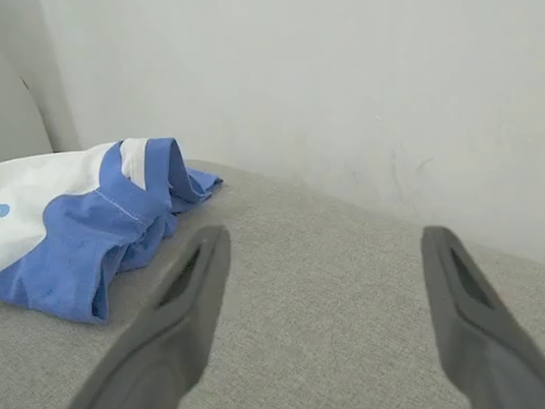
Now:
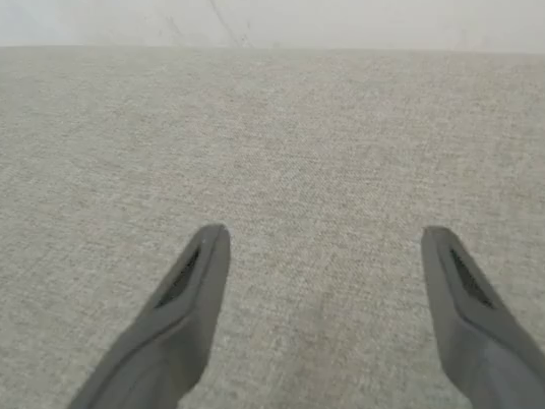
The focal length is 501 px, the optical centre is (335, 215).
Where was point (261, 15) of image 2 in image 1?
[431, 192]
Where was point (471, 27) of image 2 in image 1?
out of view
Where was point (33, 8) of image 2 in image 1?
[243, 132]
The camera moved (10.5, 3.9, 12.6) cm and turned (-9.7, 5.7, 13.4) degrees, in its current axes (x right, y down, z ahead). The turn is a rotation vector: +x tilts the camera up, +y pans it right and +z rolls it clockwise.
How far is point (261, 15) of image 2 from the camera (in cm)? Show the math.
Match in image 1: (431, 192)
Lens distortion: small
Corrected for the turn = (431, 192) rotated by (9.7, -5.7, -13.4) degrees = (364, 91)
Shift in x = 364 − 261 = 103 px
Pixels from centre = 364 − 335 = 29 px
Depth = (focal length × move right − pixels from centre × move ahead) ÷ shift = (501 × 10.5 − 29 × 12.6) ÷ 103 = (5260.5 − 365.4) ÷ 103 = 4895.1 ÷ 103 = 47.5 cm
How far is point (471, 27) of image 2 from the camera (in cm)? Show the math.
Match in image 1: out of view, so can't triangulate
Depth by eye ≈ 40.3 cm
